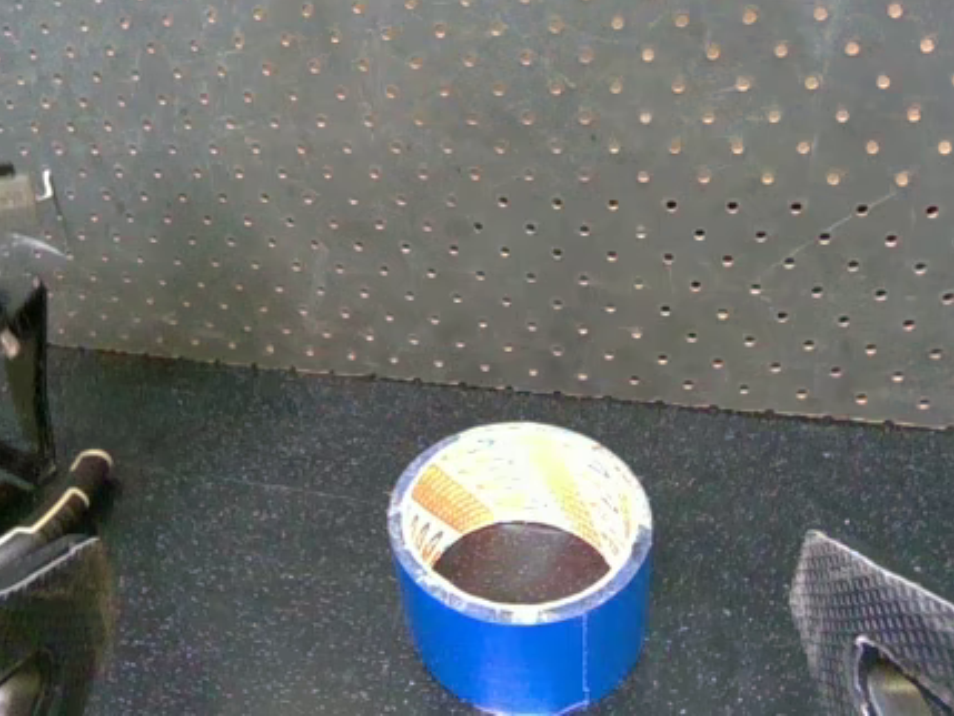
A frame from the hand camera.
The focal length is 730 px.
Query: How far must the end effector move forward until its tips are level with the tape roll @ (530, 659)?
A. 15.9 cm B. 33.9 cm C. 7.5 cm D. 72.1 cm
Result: C
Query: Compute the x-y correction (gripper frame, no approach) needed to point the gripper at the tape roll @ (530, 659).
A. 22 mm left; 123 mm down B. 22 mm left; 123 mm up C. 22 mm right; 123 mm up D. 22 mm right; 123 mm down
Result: D
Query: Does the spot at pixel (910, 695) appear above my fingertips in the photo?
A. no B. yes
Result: A
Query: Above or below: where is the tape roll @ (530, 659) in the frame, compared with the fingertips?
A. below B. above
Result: A
